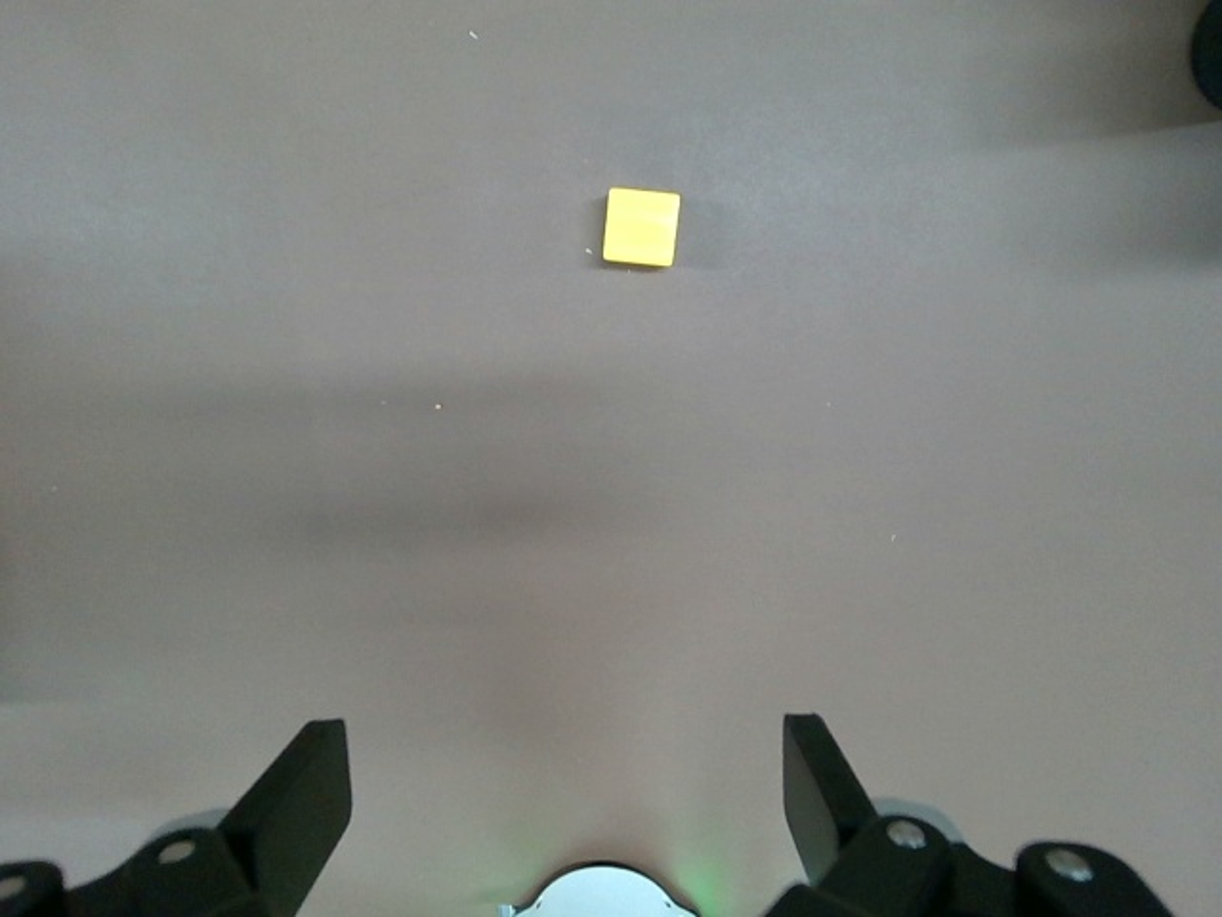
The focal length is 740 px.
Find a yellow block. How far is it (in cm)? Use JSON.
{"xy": [642, 218], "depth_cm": 51.3}
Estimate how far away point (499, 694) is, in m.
0.666
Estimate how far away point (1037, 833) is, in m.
0.685
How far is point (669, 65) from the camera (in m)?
0.529
